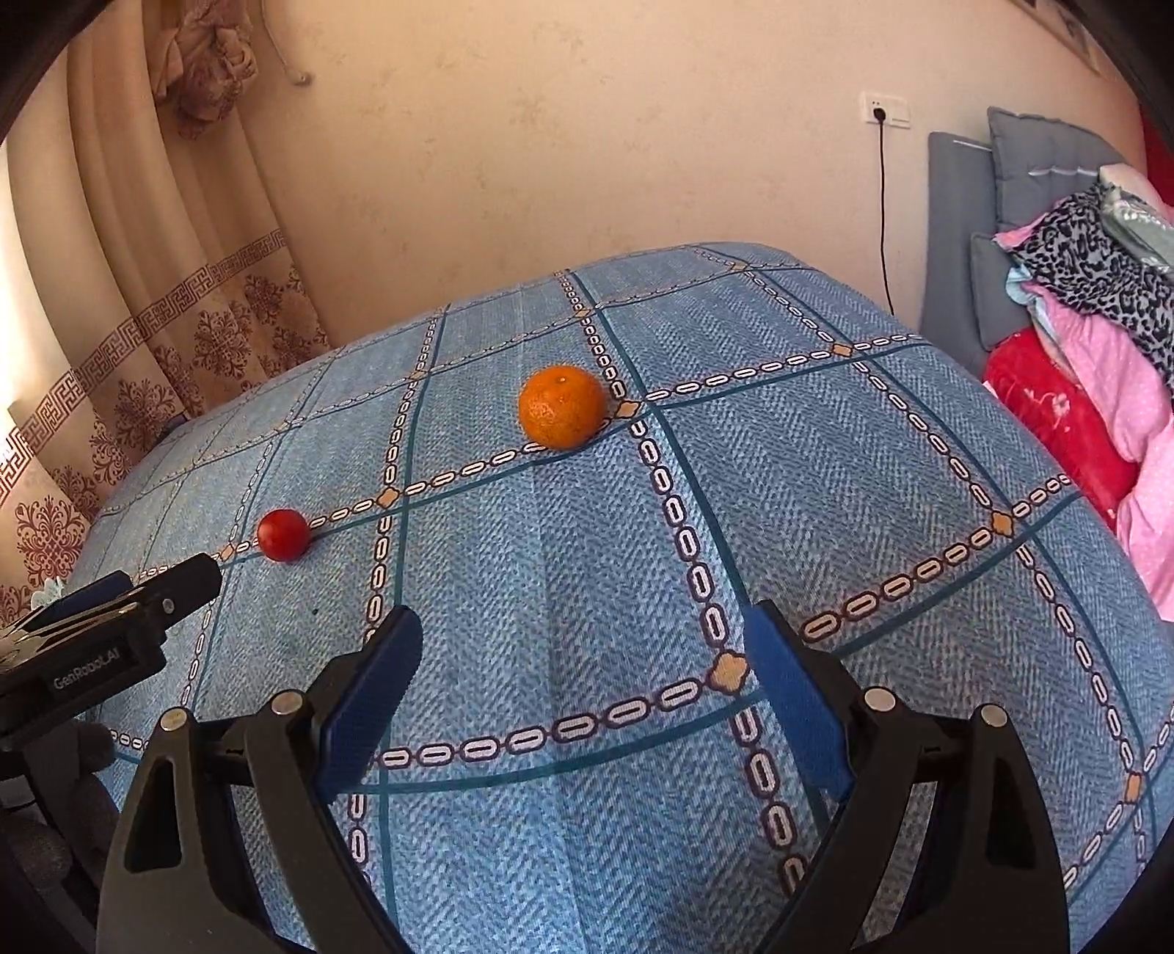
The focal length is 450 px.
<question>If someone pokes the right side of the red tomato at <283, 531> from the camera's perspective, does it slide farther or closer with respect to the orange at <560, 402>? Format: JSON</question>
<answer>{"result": "farther"}</answer>
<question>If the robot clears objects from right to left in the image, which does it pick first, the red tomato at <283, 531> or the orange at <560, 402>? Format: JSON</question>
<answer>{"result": "the orange"}</answer>
